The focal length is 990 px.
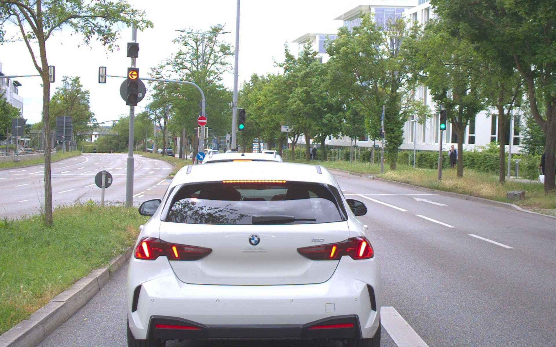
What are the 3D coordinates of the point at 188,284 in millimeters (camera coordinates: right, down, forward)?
(-579, 752, 6544)

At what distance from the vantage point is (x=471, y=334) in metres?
8.65

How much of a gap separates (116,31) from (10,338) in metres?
8.28

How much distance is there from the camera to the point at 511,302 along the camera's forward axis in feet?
34.7

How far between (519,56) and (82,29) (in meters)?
21.4

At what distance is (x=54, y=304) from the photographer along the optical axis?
9130 mm

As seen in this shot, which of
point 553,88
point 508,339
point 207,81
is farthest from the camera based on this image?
point 207,81

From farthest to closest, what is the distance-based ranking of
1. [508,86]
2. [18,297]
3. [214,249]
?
[508,86], [18,297], [214,249]

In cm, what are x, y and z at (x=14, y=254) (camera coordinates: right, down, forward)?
(-343, 110, 1301)

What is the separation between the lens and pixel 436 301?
35.1 feet

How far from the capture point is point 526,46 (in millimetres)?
32268

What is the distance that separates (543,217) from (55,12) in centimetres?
1390

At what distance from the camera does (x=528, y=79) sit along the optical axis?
3804 cm

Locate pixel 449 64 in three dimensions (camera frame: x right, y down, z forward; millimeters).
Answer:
(6706, -4053, 38442)

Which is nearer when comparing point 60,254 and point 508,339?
point 508,339

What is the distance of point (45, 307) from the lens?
29.5 ft

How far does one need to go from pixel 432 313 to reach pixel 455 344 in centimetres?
151

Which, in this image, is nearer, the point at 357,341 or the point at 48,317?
the point at 357,341

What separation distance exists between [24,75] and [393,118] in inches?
928

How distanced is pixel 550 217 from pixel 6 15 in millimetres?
14853

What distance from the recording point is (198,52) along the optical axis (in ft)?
261

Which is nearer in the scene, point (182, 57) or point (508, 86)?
point (508, 86)

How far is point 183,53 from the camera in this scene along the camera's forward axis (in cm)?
7921
